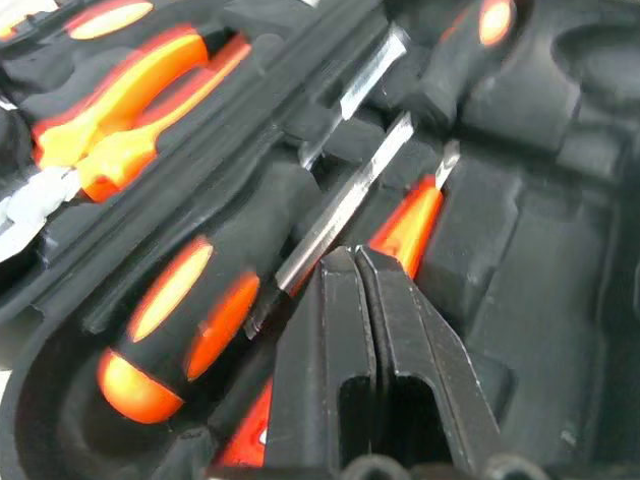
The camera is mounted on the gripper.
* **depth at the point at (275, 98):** 0.135 m
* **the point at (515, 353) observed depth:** 0.094 m
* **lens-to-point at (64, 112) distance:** 0.147 m
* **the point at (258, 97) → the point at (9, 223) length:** 0.086 m
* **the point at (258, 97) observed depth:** 0.134 m
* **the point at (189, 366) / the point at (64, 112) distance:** 0.111 m
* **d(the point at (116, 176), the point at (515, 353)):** 0.124 m
